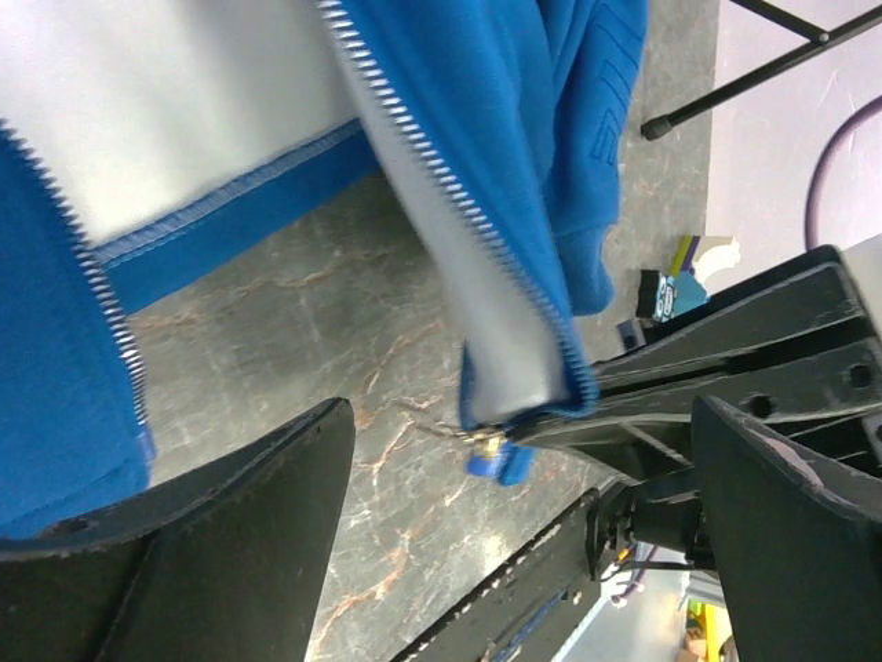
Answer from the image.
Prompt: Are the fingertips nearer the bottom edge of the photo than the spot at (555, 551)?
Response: no

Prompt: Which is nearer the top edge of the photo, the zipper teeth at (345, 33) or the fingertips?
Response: the zipper teeth at (345, 33)

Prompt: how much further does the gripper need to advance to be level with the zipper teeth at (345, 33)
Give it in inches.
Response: 2.0 inches

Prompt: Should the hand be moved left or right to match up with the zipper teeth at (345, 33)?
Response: left

